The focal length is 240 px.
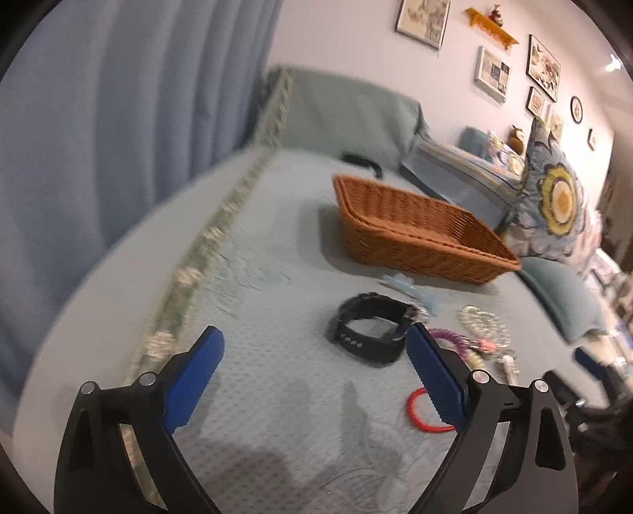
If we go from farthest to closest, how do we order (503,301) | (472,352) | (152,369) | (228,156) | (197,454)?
(228,156) → (503,301) → (472,352) → (152,369) → (197,454)

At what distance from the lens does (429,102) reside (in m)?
1.105

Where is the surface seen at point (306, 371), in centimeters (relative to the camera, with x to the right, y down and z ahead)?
(-0.7, 8.2, 16.8)

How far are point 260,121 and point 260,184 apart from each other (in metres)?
0.717

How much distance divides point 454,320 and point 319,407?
175mm

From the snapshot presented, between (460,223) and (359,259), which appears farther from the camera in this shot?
(460,223)

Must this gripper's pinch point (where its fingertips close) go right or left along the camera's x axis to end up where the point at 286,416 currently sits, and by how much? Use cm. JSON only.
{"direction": "left", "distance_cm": 2.0}

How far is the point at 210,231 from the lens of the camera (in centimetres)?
31.4

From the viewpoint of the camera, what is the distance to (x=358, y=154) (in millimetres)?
1081

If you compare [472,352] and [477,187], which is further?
[477,187]

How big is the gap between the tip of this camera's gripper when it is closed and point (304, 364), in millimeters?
61

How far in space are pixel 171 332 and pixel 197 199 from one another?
1.044ft

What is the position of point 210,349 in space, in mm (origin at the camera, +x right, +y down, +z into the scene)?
(-46, 38, 94)

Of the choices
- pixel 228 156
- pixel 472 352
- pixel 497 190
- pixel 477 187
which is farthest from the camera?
pixel 228 156

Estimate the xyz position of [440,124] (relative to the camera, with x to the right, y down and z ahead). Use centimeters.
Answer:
(76.8, -84.4, 118.4)

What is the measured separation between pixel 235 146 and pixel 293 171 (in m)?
0.500

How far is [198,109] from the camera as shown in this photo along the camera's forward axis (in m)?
0.527

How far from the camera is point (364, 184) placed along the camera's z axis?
1.261ft

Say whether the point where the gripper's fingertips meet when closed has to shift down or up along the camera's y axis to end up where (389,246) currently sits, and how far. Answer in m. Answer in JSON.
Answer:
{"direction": "up", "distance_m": 0.051}

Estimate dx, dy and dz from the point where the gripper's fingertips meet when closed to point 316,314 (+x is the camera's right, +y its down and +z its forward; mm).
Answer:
(0, 13, 86)

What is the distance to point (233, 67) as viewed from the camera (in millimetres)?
579

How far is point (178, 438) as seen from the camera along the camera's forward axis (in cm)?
10.6

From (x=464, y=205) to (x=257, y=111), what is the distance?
1.020 meters

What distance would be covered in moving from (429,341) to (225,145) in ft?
2.870

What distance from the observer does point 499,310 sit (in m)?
0.252

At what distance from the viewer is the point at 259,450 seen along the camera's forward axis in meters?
0.114
